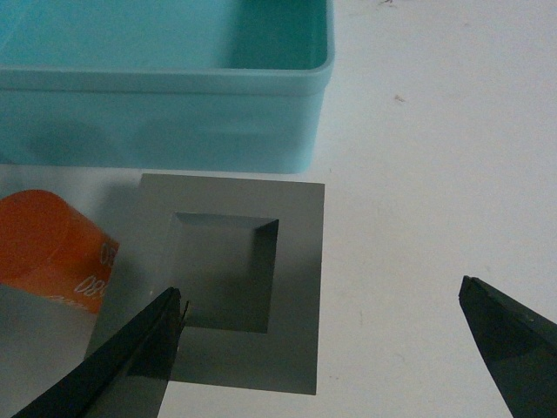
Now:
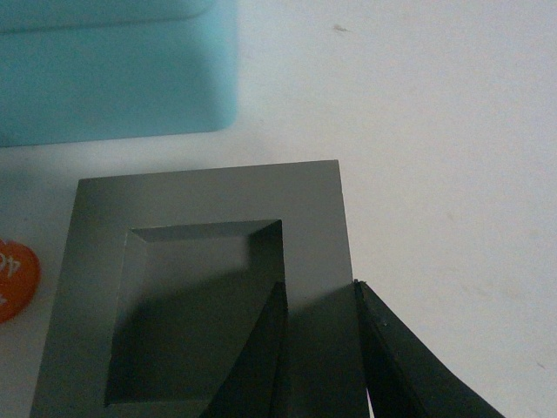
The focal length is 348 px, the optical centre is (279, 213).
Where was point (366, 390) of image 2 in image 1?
on the gripper
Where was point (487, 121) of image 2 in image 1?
[532, 170]
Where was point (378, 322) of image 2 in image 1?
on the gripper
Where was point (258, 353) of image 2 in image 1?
on the gripper
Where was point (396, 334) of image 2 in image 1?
on the gripper
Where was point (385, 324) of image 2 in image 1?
on the gripper
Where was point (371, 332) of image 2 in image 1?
on the gripper
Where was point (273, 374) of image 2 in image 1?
on the gripper
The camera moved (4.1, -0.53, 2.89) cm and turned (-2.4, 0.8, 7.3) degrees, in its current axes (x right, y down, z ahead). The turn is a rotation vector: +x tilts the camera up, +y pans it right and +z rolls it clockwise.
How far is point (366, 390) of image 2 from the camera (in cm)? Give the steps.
Same point in image 1: it moves with the camera, so can't triangulate
Estimated depth ≈ 8.6 cm
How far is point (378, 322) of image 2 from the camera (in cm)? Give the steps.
Same point in image 1: it moves with the camera, so can't triangulate
Estimated depth ≈ 8.0 cm
